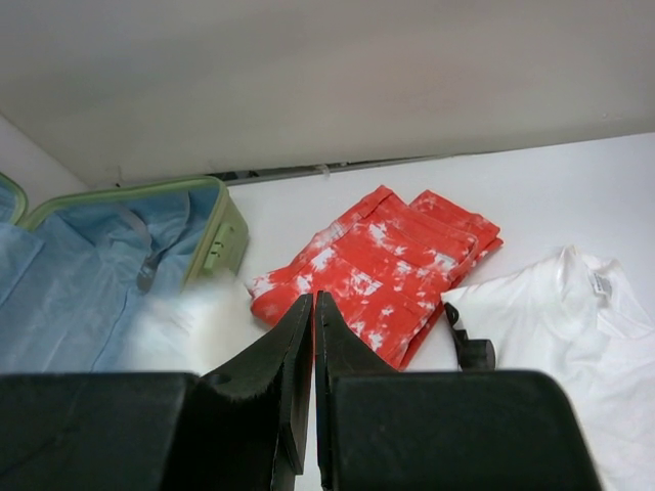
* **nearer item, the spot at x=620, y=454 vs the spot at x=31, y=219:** The spot at x=620, y=454.
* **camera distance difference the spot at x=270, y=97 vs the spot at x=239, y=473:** 62.4 cm.
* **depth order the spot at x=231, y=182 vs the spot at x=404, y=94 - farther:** The spot at x=231, y=182.
